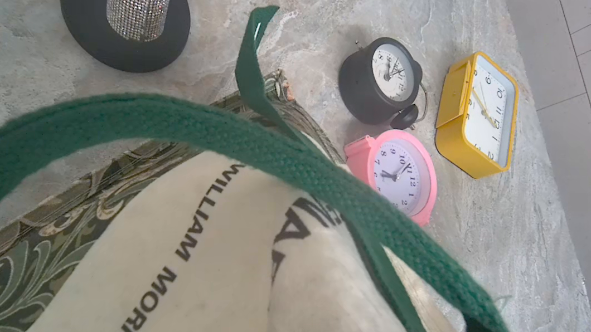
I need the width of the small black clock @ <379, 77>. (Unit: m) ~0.101 metres
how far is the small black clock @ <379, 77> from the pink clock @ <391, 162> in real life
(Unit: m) ~0.095 metres
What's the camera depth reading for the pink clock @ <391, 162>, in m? ~0.438 metres
